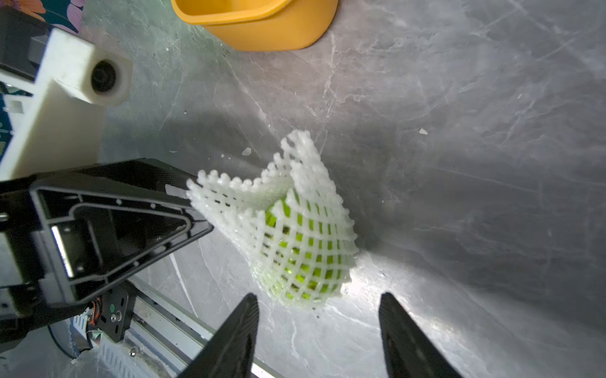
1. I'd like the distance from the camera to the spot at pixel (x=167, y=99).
30.2 cm
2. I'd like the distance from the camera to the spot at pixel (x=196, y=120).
27.5 cm
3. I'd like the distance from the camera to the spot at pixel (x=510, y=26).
15.2 cm
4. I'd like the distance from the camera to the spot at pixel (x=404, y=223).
17.1 cm
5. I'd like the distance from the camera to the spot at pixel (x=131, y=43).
35.1 cm
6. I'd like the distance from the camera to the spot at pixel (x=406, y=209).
17.1 cm
